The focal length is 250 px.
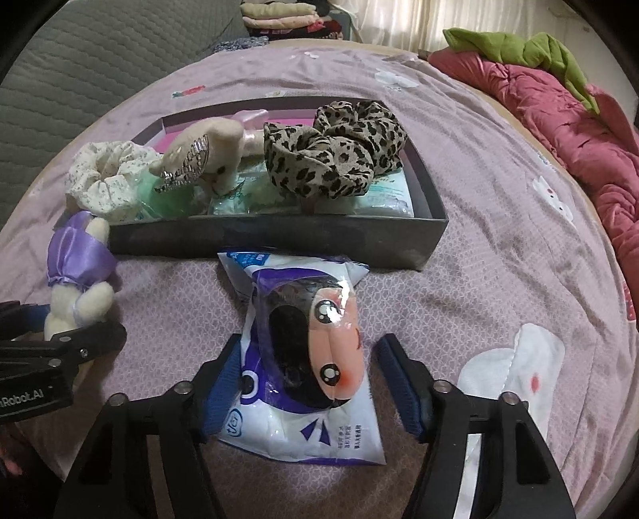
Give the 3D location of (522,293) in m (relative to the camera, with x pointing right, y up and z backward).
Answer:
(0.147, -0.014, -0.129)

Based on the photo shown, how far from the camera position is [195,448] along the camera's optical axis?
4.9 centimetres

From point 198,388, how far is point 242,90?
0.45m

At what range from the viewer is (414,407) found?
0.07m

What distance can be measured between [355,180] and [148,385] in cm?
14.3

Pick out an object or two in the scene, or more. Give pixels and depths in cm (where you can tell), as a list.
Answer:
- leopard scrunchie [335, 147]
- crumpled pink quilt [578, 132]
- green cloth [519, 48]
- beige plush [208, 156]: 9.6 cm
- box [279, 239]: 12.2 cm
- lilac bedspread [499, 260]: 14.6 cm

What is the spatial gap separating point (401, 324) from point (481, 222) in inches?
4.79

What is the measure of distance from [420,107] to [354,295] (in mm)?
351

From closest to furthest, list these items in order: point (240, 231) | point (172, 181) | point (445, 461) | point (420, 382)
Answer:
point (445, 461), point (420, 382), point (172, 181), point (240, 231)

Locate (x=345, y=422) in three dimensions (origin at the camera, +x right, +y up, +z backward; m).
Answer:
(0.012, -0.056, -0.081)

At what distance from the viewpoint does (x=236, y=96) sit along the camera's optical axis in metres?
0.32

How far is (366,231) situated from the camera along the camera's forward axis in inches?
4.59

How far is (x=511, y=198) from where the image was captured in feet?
0.60

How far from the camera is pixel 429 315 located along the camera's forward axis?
11.9 centimetres

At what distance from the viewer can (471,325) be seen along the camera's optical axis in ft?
0.37

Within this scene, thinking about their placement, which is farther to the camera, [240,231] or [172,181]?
[240,231]

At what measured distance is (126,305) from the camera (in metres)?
0.12

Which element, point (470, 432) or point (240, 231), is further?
point (240, 231)
